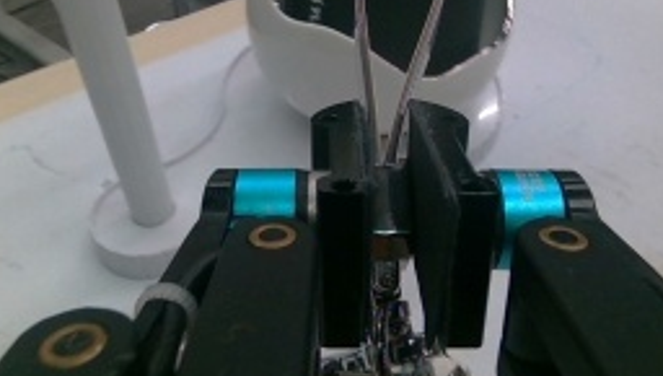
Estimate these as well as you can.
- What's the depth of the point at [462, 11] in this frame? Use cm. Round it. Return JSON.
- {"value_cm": 27}
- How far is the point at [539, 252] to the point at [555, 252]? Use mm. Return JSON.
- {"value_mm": 2}
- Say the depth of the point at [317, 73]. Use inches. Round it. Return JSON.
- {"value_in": 10}
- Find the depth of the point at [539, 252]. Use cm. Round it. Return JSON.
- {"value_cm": 7}
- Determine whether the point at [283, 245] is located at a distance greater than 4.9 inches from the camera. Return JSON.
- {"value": false}
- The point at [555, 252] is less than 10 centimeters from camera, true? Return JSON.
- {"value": true}
